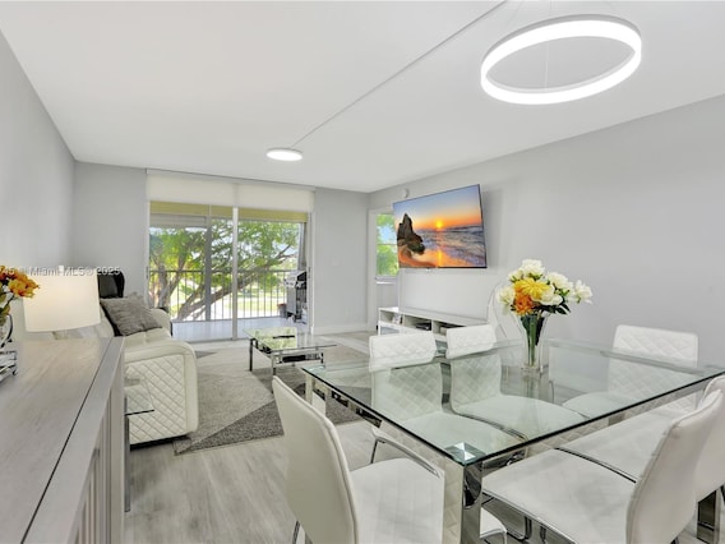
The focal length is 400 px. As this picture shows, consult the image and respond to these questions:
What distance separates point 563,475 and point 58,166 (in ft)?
15.8

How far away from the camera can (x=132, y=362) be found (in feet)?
7.82

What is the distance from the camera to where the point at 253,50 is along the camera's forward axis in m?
2.32

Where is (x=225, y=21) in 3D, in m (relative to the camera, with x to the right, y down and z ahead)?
(-0.70, -1.28, 2.05)

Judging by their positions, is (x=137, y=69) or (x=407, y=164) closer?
(x=137, y=69)

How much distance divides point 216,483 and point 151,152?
12.4 feet

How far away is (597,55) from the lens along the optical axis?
2.31 metres

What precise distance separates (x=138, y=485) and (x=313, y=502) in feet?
5.11

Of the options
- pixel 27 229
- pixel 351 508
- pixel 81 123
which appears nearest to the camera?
pixel 351 508

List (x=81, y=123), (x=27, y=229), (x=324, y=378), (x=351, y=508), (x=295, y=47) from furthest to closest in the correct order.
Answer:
(x=81, y=123), (x=27, y=229), (x=295, y=47), (x=324, y=378), (x=351, y=508)

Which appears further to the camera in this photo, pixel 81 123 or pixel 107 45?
pixel 81 123

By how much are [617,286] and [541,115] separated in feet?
5.31

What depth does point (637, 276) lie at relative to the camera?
3363 mm

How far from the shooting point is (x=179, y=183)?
18.3 ft

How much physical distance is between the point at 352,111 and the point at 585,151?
2.21 metres

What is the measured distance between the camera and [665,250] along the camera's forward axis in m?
3.19

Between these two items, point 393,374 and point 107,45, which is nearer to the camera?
point 393,374

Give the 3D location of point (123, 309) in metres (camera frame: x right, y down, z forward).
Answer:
(-2.16, 0.34, 3.64)

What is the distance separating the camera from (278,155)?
4.02m

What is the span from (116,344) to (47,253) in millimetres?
2970

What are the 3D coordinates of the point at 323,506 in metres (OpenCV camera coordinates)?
(-0.10, 0.62, 1.05)

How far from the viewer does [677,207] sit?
3.12 metres

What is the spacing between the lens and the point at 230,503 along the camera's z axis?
1997mm
